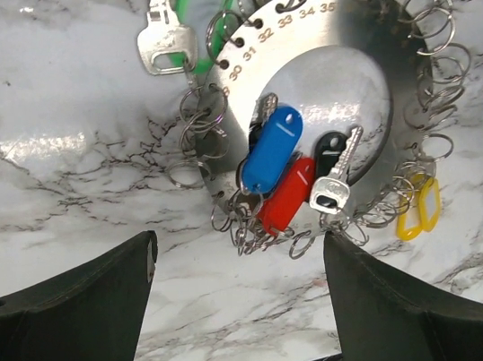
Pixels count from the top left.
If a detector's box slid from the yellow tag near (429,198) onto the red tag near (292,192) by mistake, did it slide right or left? left
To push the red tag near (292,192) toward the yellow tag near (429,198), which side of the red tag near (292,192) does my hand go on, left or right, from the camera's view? left
